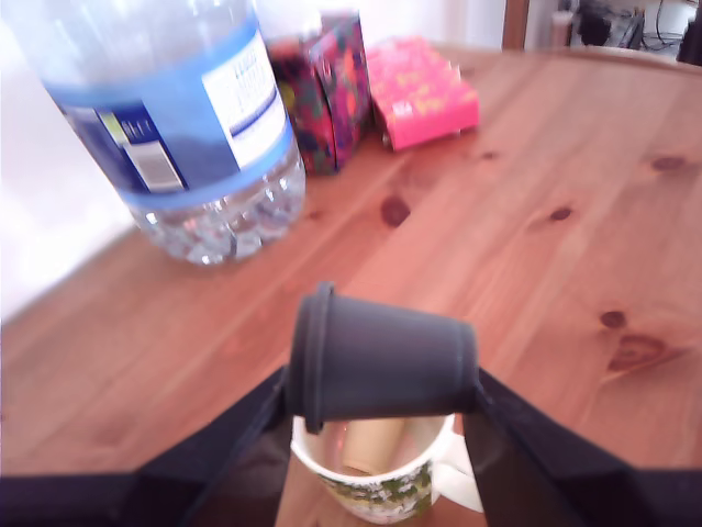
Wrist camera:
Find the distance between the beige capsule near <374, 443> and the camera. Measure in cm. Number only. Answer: 26.2
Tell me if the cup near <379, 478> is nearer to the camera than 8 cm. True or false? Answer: False.
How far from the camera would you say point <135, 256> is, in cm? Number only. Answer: 45.7
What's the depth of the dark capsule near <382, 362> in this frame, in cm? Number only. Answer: 11.5
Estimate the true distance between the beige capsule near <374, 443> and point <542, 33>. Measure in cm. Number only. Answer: 106.2
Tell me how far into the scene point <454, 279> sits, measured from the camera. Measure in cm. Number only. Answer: 37.1
